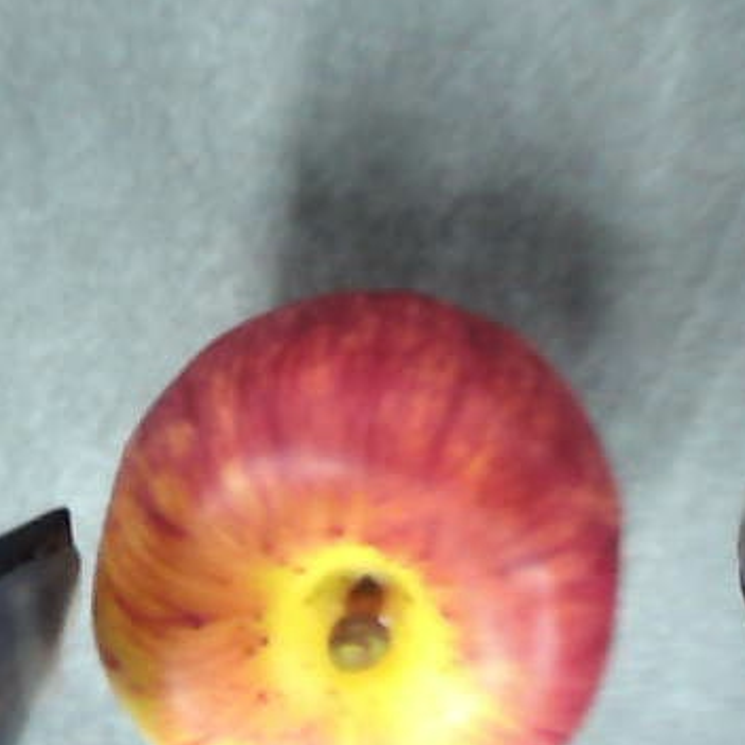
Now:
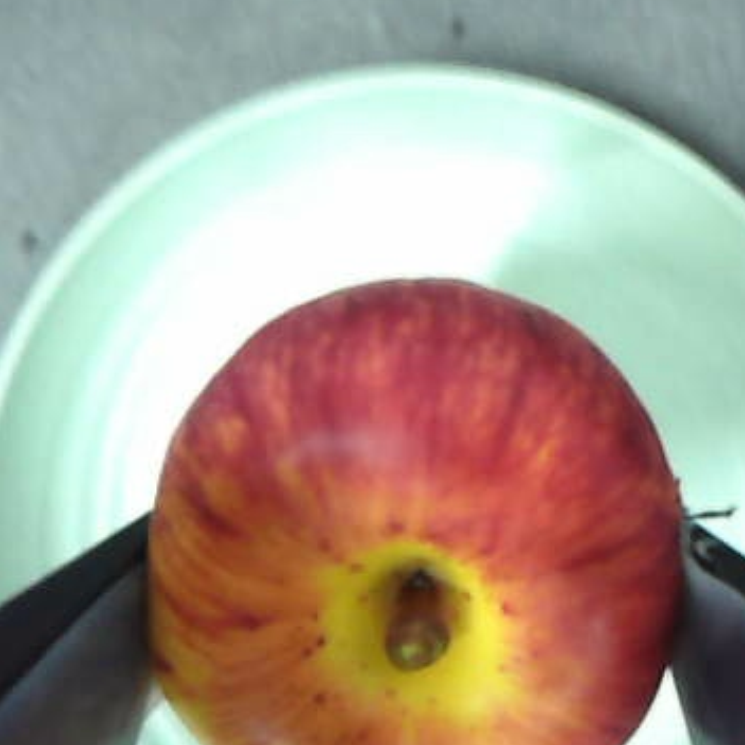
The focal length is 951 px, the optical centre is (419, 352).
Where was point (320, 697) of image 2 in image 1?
moved
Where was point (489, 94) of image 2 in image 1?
out of view
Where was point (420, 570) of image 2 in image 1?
moved
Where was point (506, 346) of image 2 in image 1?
moved
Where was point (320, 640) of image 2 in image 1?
moved
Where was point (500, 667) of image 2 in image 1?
moved
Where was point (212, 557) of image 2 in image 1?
moved
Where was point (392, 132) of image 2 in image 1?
out of view
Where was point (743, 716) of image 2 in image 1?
on the gripper
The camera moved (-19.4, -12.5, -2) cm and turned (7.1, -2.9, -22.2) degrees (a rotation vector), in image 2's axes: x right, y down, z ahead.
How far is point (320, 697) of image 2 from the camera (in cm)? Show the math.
Match in image 1: it moved, so can't triangulate
Depth ≈ 10.9 cm
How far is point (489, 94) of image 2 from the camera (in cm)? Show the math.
Match in image 1: out of view, so can't triangulate
Depth ≈ 20.8 cm
